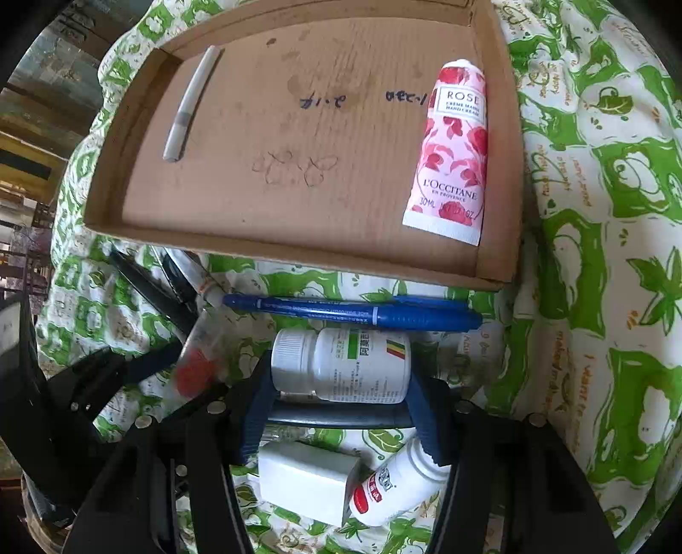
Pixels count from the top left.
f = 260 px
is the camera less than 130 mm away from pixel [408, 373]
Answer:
yep
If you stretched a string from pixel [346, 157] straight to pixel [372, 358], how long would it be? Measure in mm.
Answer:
The distance is about 98 mm.
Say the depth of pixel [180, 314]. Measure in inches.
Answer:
Estimated at 6.3 in.
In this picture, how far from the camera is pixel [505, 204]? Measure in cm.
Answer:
8.5 cm or so.
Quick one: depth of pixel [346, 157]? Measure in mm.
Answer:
I'd say 124 mm.
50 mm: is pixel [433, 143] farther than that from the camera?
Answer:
yep
